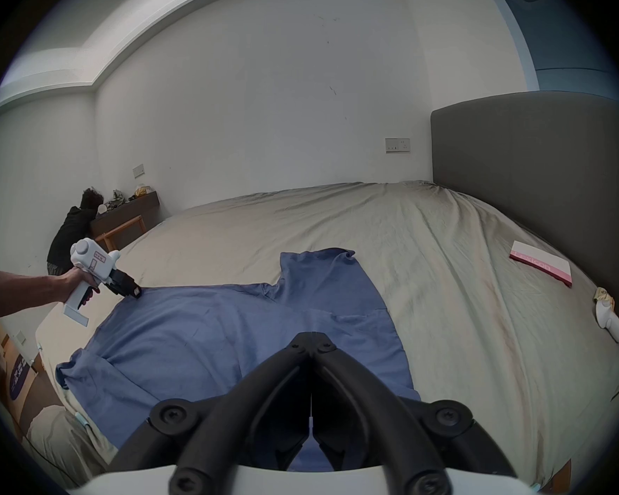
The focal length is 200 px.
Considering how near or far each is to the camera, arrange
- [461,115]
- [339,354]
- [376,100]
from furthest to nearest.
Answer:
[376,100] → [461,115] → [339,354]

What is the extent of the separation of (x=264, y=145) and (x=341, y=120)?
54.0 centimetres

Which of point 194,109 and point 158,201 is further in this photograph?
point 158,201

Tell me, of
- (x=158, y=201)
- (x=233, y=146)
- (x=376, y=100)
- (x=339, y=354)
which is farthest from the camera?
(x=158, y=201)

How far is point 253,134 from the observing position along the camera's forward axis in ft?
3.887

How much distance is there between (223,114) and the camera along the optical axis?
1.118 m

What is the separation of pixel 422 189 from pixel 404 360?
104.4 cm

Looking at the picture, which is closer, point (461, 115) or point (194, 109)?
point (461, 115)

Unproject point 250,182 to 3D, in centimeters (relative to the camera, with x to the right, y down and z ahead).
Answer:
(-42.7, -46.6, 134.2)

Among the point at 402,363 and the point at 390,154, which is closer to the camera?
the point at 402,363

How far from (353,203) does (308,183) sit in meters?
0.557

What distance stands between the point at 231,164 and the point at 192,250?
2.954ft

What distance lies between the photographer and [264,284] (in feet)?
1.285

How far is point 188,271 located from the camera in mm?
509

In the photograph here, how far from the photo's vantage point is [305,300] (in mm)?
338

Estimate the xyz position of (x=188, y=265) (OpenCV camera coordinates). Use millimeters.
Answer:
(-376, 53, 543)

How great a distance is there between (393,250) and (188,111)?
1.664 meters

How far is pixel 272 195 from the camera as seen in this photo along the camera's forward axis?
4.081 feet

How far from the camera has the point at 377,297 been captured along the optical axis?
0.323 metres

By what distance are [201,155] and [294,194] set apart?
2.698 ft

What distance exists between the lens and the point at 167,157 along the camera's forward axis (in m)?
1.269

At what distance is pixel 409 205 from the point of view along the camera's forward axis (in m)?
0.748

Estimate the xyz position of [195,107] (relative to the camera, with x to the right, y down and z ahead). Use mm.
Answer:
(-849, -1045, 1087)
